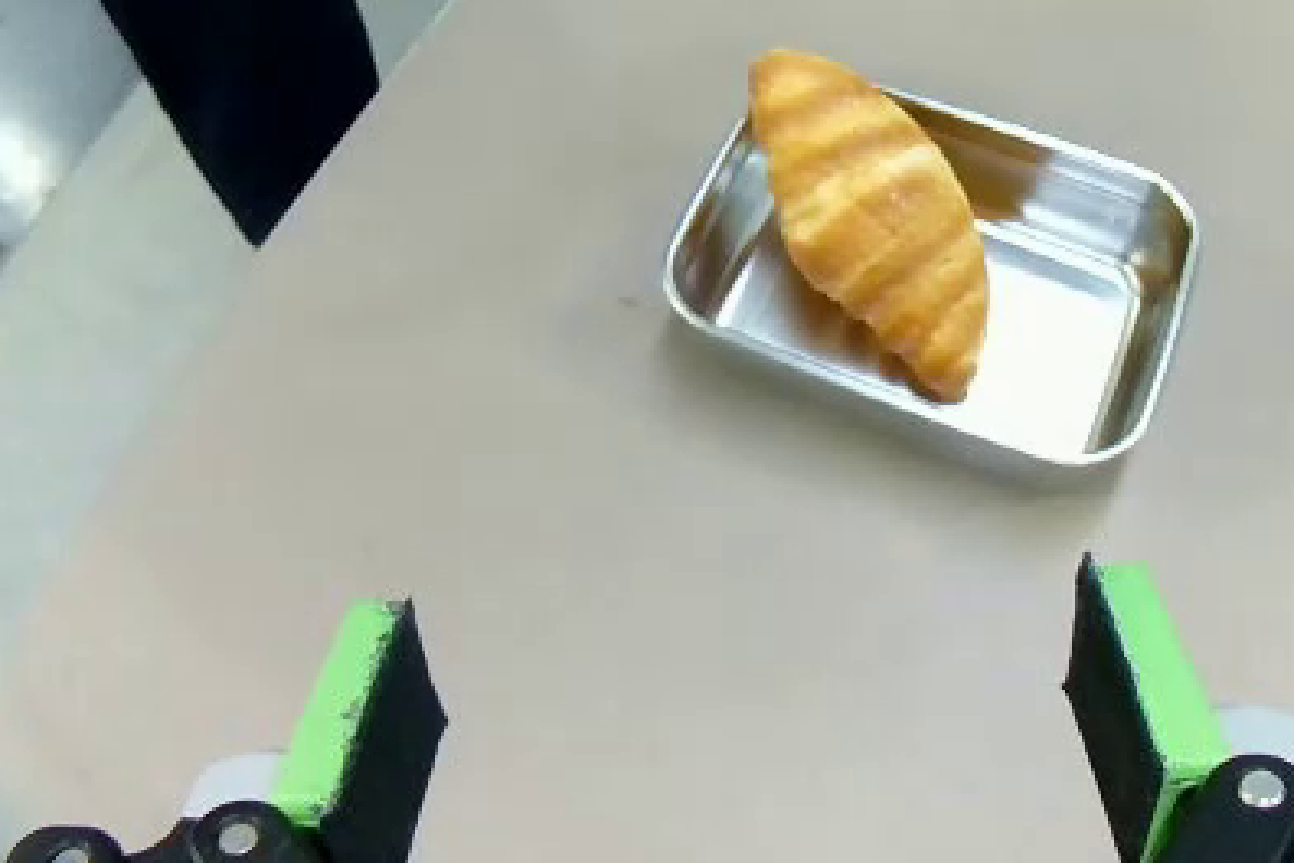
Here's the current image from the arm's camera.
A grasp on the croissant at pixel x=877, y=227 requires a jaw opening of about 0.066 metres.
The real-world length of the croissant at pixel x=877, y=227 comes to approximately 0.124 metres.
